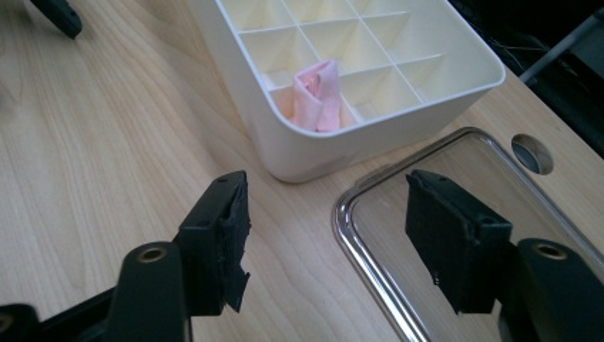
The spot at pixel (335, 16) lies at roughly 30 centimeters from the camera.
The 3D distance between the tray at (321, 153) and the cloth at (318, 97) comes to 4 centimeters.
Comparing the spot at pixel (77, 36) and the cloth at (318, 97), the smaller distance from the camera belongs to the cloth at (318, 97).
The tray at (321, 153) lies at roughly 20 centimeters from the camera.
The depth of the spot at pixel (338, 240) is 23 centimeters.
